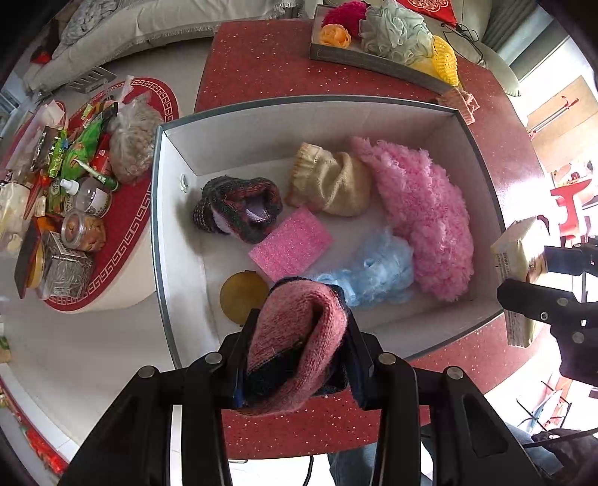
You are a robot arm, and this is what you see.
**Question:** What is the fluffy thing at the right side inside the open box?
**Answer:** A pink fuzzy bundle of fabric

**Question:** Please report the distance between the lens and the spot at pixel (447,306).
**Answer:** Approximately 8.5 in.

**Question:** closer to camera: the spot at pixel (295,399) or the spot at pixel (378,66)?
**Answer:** Should be the spot at pixel (295,399).

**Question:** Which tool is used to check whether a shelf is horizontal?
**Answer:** A spirit level

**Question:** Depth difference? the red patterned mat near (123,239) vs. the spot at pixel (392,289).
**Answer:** by 8.1 in

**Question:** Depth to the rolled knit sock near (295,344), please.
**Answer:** I'd say 3.2 in.

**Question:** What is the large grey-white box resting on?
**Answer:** A red speckled table

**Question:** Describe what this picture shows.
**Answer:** A black gripper holds a pink and dark knitted bundle over an open box of soft items on a red table, with jars and packets on another surface to the left.

